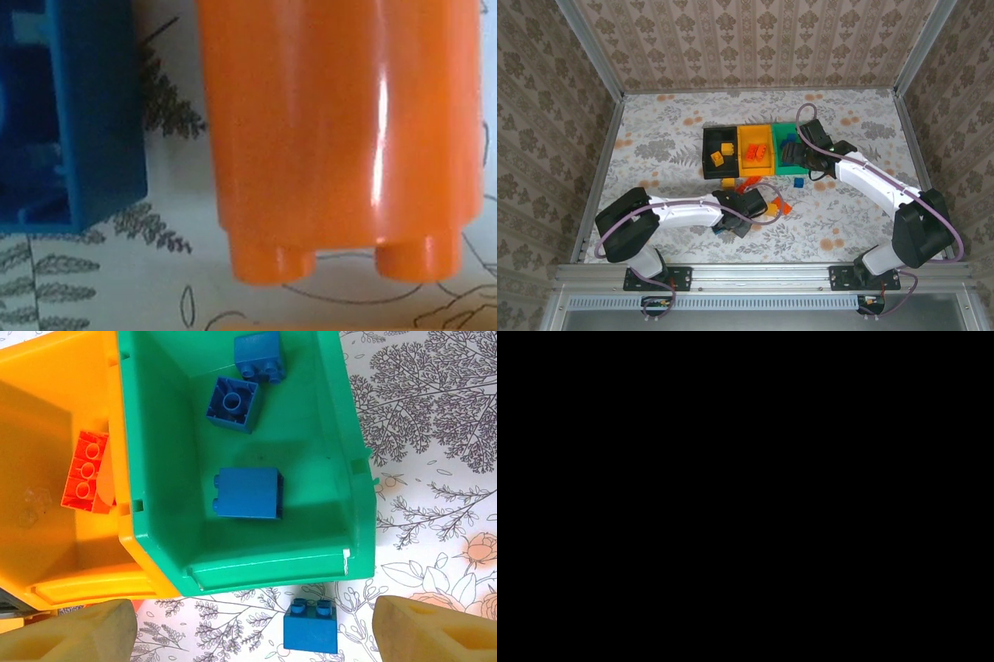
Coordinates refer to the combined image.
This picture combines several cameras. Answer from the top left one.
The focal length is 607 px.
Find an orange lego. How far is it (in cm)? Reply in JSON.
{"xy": [334, 55], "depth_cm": 5.5}
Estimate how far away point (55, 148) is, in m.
0.090
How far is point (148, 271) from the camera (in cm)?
9.6
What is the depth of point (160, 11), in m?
0.088
